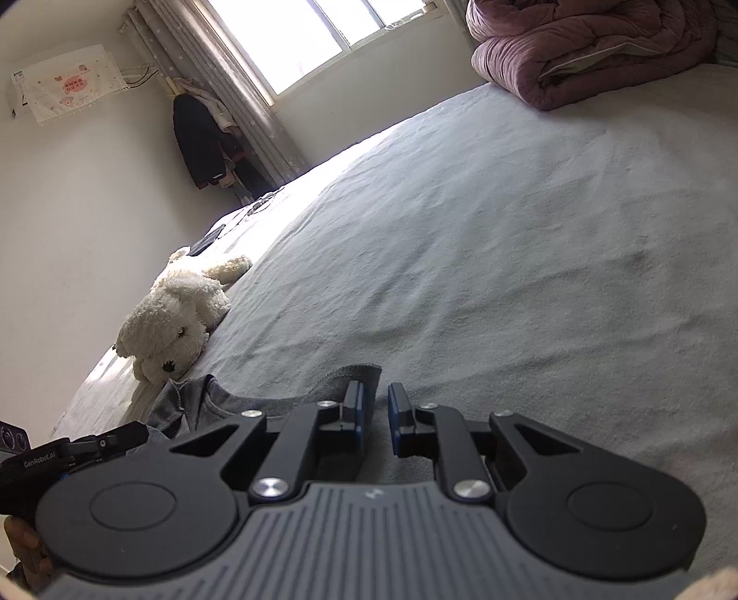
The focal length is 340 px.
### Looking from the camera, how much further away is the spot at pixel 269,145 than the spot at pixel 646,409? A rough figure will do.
210 cm

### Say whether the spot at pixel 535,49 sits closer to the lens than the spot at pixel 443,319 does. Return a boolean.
false

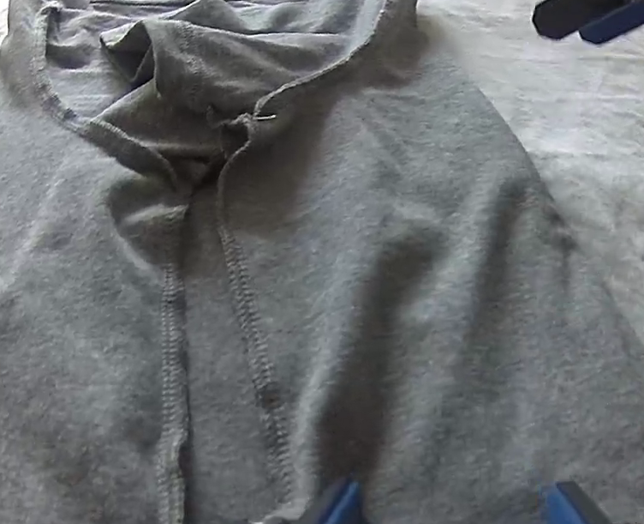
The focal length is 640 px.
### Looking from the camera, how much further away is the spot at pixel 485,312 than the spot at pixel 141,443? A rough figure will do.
5 cm

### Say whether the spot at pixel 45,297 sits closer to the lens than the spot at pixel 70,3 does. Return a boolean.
true

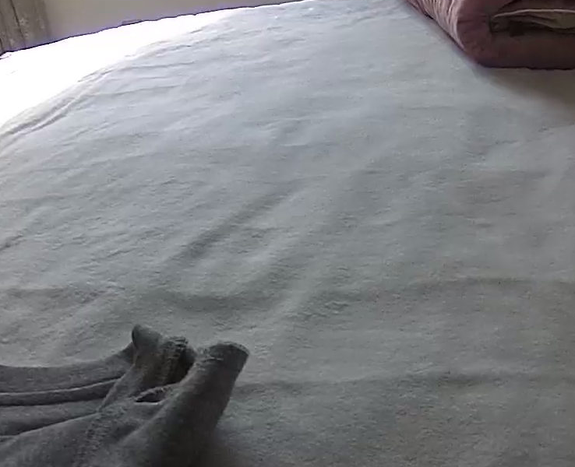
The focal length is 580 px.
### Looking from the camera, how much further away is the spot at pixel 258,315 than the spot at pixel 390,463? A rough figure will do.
8 cm

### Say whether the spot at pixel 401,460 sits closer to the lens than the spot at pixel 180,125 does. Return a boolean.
true

